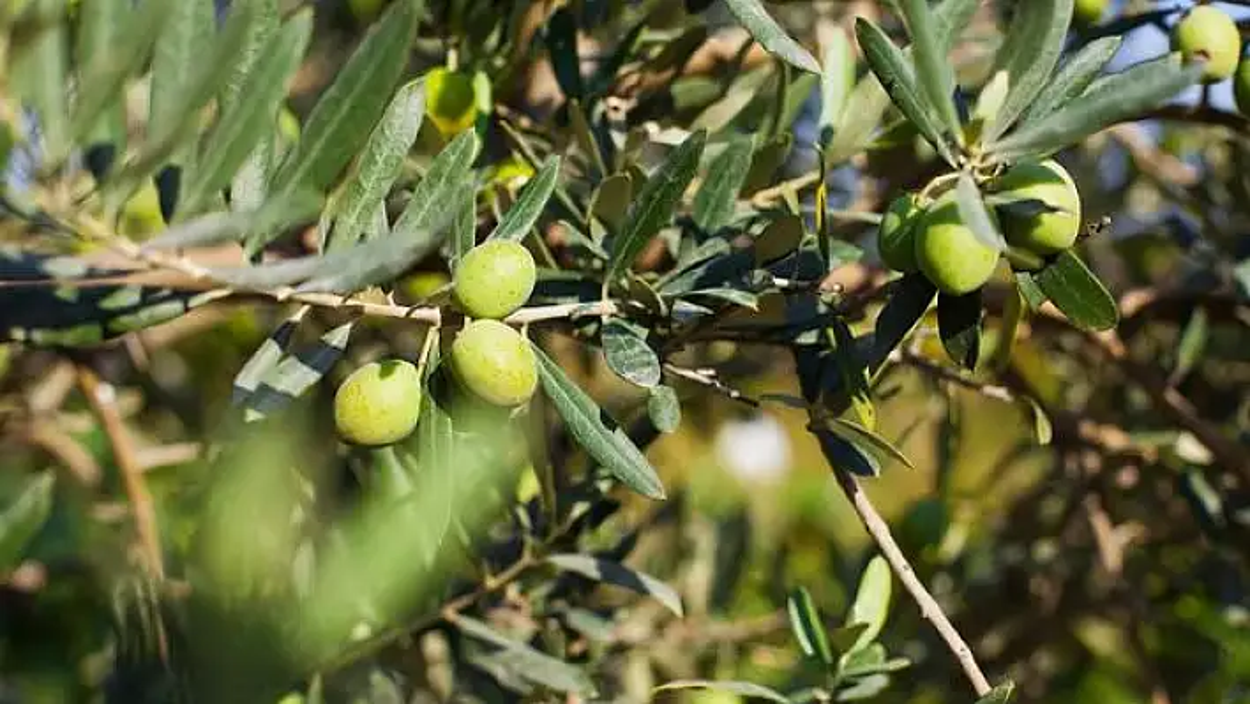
### Give me the depth of the cluster of olives near (x=470, y=353).
A: 47.8 cm
B: 33.9 cm
A

### Estimate the camera's range to pixel (x=433, y=452).
A: 50.3 cm
B: 28.8 cm
A

### how far between pixel (x=309, y=362) and the cluster of olives near (x=470, y=353)
A: 16.5 cm
B: 5.2 cm
C: 9.3 cm
D: 2.9 cm
B

### How far is the narrow green leaf near (x=1099, y=108) located from the olive fruit near (x=952, y=251)?
A: 2.8 cm
B: 7.2 cm
C: 4.5 cm
C

### Now find how far pixel (x=825, y=320) is from pixel (x=433, y=452).
A: 10.9 cm
B: 5.1 cm
A

### Could you check which is nearer to the camera, the olive fruit near (x=952, y=251) or pixel (x=825, y=320)?
A: the olive fruit near (x=952, y=251)
B: pixel (x=825, y=320)
A

### Tell me the distance from the viewpoint to the narrow green leaf near (x=1099, y=108).
A: 108.4 cm
B: 45.1 cm
C: 69.9 cm
D: 29.1 cm
B

### i need the depth for pixel (x=309, y=362)
A: 76.8 cm
B: 51.1 cm
B

